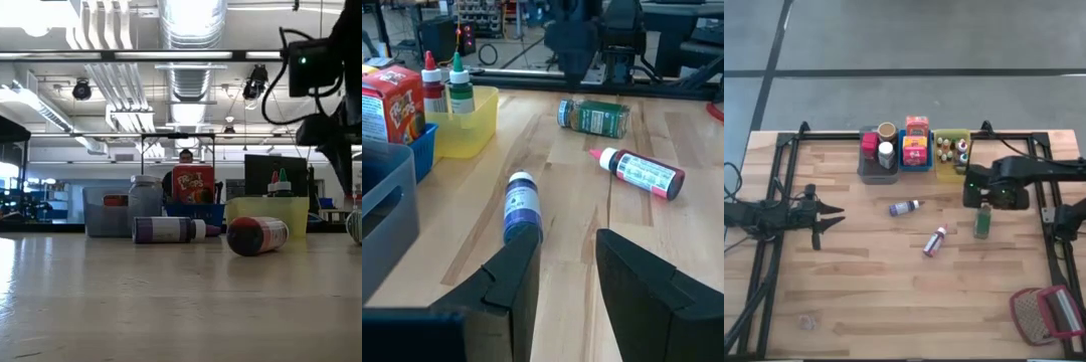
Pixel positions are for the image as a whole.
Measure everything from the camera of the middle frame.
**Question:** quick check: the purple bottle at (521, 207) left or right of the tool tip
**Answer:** The purple bottle at (521, 207)? left.

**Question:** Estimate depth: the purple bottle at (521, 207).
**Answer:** 11.5 inches.

